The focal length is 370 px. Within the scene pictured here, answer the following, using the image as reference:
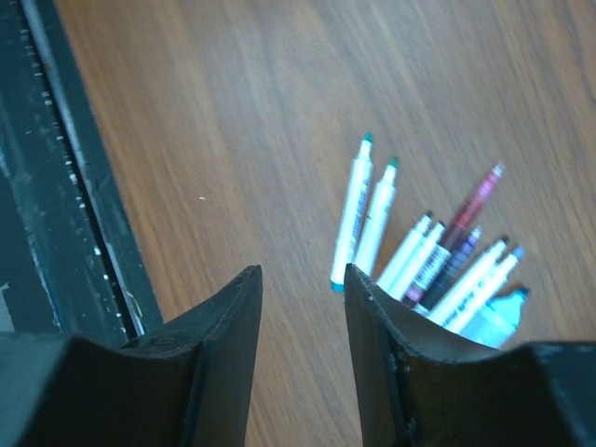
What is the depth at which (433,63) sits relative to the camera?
239 millimetres

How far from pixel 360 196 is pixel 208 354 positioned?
7.72 inches

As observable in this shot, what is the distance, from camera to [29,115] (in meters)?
0.314

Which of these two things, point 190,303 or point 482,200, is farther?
point 190,303

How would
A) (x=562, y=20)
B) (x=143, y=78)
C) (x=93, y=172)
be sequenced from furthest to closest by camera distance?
1. (x=93, y=172)
2. (x=143, y=78)
3. (x=562, y=20)

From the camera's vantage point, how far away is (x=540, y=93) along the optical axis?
226 mm

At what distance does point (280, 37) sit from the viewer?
26.1 cm

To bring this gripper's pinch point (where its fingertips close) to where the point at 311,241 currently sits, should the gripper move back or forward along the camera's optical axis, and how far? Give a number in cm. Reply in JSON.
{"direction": "forward", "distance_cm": 11.9}

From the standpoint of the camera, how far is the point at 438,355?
6.2cm

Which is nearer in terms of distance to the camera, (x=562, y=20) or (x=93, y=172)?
(x=562, y=20)

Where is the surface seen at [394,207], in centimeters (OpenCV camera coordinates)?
(6.1, -1.5, 25.2)

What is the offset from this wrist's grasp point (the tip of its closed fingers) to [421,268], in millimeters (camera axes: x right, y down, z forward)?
(79, 8, 95)

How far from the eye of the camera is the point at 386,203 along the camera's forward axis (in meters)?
0.247

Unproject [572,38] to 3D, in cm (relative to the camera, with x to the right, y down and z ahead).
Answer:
(16.2, -11.6, 22.0)

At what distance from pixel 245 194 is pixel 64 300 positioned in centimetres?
19.4

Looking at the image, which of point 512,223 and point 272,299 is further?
point 272,299

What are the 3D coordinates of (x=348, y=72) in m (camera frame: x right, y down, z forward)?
(0.030, -0.109, 0.252)

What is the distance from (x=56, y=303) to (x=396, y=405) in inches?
13.84

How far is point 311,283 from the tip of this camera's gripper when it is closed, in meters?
0.124

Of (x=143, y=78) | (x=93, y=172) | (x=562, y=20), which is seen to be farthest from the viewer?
(x=93, y=172)

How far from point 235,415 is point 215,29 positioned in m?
0.272

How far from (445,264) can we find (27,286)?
1.163ft

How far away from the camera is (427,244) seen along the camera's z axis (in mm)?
242

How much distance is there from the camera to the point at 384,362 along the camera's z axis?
0.239 ft

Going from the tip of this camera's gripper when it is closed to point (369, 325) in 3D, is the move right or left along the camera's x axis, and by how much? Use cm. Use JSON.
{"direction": "right", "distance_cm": 1.7}

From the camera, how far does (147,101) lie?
0.290 meters

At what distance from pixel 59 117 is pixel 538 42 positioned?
368mm
